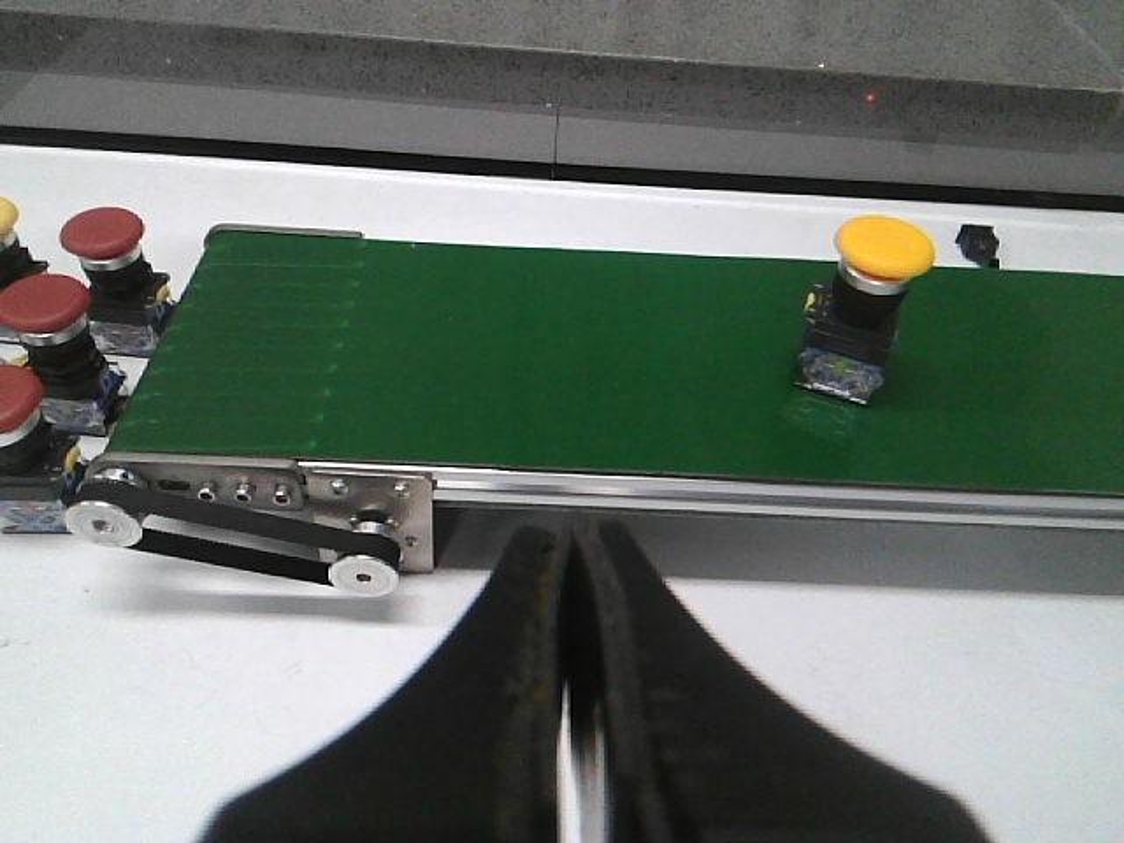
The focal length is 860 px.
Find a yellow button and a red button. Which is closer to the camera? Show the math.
Yellow button: at (884, 246), depth: about 34.4 cm
Red button: at (102, 232), depth: about 42.2 cm
Depths: 34.4 < 42.2
Answer: yellow button
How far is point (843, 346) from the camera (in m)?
0.363
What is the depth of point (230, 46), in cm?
55.8
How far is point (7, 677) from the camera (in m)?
0.340
